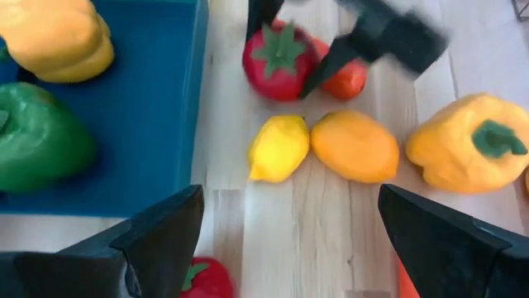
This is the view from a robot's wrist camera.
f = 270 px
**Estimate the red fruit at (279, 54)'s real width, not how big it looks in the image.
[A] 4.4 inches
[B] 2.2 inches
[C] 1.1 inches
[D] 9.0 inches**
[B] 2.2 inches

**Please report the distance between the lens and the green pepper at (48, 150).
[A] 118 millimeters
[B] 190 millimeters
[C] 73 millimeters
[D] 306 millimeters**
[B] 190 millimeters

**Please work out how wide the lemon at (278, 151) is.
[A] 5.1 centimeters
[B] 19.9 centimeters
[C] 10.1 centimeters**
[A] 5.1 centimeters

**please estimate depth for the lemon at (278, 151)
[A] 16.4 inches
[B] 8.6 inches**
[B] 8.6 inches

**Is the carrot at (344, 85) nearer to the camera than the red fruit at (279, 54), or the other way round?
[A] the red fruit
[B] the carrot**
[A] the red fruit

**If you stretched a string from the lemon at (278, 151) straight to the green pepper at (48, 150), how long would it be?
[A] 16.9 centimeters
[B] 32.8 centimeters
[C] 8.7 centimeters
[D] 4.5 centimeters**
[A] 16.9 centimeters

